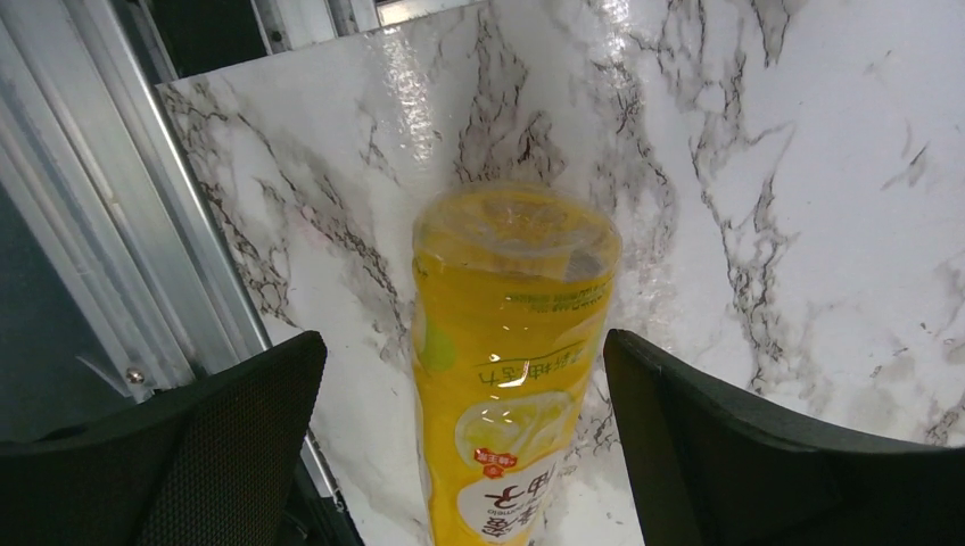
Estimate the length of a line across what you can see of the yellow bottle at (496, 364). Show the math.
Actual size ≈ 5.9 cm
Edge pixels: (413, 364), (589, 366)
Size in the image = √((589 − 413)² + (366 − 364)²) = 176 px
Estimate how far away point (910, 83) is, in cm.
16.6
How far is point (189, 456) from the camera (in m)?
0.081
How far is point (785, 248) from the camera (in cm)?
19.4
